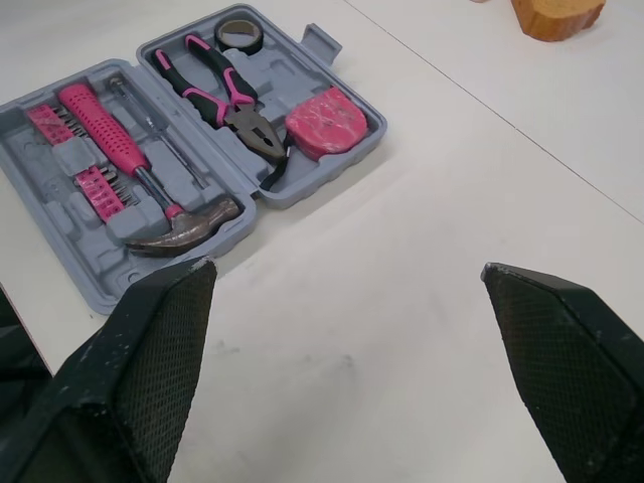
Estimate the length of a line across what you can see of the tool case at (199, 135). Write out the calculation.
Physical size ≈ 24.8 cm
Edges: (35, 220), (329, 68)
Size in the image = √((329 − 35)² + (220 − 68)²) = 331 px
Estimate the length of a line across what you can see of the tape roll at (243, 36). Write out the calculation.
Physical size ≈ 4.5 cm
Edges: (215, 32), (263, 39)
Size in the image = √((263 − 215)² + (39 − 32)²) = 49 px
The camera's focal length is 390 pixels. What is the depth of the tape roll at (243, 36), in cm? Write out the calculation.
Distance from the camera = focal length × physical size / size in the image = 390 × 4.5 / 49 = 35.8 cm
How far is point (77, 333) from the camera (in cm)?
24.5
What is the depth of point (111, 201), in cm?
27.2
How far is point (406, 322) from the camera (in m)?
0.256
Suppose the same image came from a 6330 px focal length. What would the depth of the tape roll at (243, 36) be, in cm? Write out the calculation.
Distance from the camera = focal length × physical size / size in the image = 6330 × 4.5 / 49 = 581.3 cm
